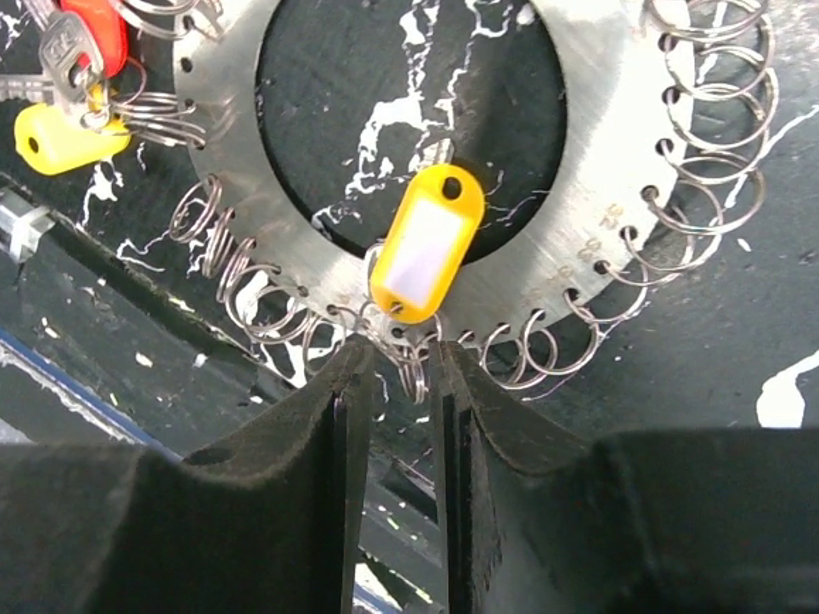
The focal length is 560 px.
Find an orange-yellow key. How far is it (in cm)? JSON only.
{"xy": [442, 210], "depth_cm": 14.9}
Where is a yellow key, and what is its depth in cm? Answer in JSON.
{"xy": [54, 146], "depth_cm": 18.2}
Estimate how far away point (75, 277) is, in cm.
21.9
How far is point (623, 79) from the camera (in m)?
0.13
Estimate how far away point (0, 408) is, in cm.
26.6
